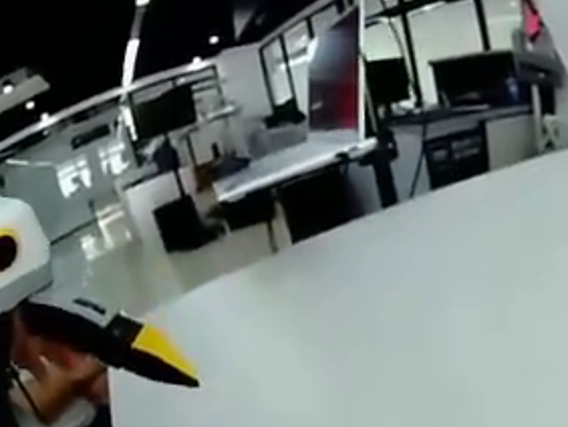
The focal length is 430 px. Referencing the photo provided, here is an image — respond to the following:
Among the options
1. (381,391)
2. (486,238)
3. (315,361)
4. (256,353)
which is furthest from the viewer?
(486,238)

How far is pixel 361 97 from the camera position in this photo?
654 mm

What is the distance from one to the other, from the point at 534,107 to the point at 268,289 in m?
2.396

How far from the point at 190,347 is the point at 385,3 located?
14.963ft

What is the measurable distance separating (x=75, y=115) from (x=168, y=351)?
18.886ft

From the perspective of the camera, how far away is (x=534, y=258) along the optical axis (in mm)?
399

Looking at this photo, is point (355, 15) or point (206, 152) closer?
point (355, 15)

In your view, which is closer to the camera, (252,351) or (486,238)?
(252,351)

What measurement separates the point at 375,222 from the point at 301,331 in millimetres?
305

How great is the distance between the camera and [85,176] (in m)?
5.103

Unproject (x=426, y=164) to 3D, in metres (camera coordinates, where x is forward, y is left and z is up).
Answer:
(2.156, -0.731, 0.276)

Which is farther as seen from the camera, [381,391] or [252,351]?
[252,351]

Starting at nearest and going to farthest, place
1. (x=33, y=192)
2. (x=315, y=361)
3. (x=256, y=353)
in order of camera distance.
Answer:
(x=315, y=361)
(x=256, y=353)
(x=33, y=192)

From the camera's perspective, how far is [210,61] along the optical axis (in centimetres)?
561.4

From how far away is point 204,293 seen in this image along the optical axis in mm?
571

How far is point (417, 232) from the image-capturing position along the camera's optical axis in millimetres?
560

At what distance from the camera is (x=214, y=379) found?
14.05 inches

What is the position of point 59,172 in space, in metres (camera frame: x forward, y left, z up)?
(5.007, 2.941, 0.670)

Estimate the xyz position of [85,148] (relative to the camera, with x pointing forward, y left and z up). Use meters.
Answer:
(5.133, 2.614, 0.951)

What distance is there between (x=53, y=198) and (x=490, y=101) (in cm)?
496.5

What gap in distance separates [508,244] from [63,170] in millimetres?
5596

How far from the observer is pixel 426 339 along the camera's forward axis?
320mm

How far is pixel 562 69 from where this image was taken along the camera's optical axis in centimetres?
203.5
